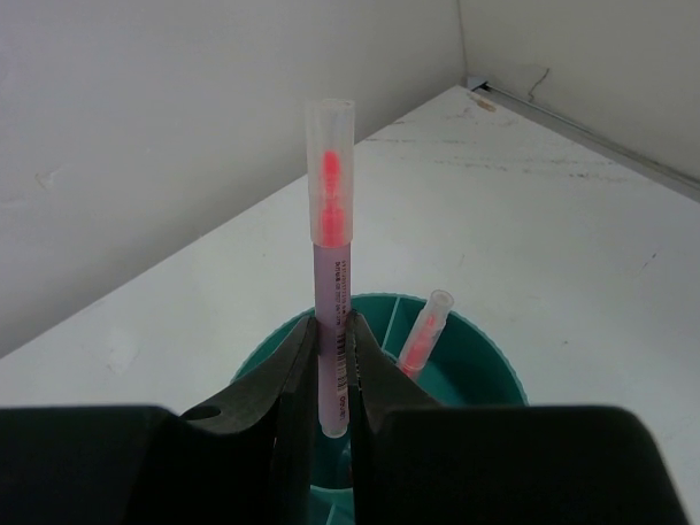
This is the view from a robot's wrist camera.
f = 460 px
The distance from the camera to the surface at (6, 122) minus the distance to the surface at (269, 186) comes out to -152 mm.
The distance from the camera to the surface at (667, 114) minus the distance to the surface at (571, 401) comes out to 89 mm.
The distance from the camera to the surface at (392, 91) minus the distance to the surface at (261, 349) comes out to 279 mm.
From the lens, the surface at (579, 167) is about 392 mm away.
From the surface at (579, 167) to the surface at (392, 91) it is 229 mm.
